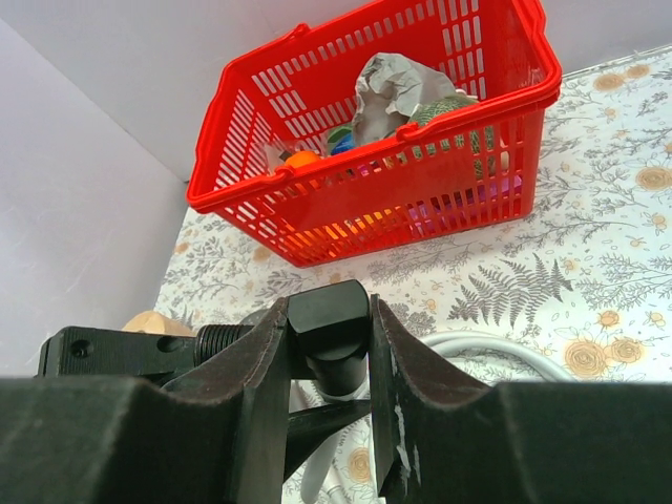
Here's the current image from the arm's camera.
Query: What is the depth value of the spot at (38, 165)? I need it in cm. Digits only.
Result: 70.9
Query: how far away is the spot at (621, 24) from the spot at (20, 45)
I need it in cm. Digits only.
Result: 99.2
Query: camera to the spot at (558, 184) distance pls
I need it in cm. Digits only.
Result: 58.8
Query: Give me the range from the camera to the spot at (14, 153). I need it in cm. Digits only.
Result: 67.7
Query: Let me know the depth of the spot at (621, 24). I need it in cm. Digits only.
Result: 62.7
Query: Give the depth of the spot at (276, 311) relative to the camera. I need it in cm. Digits only.
Result: 12.9
Query: Is the spot at (408, 368) out past 3.6 cm from the camera? (yes/no)
Result: yes
Query: Depth reading at the spot at (20, 45)? I need it in cm. Digits only.
Result: 71.2
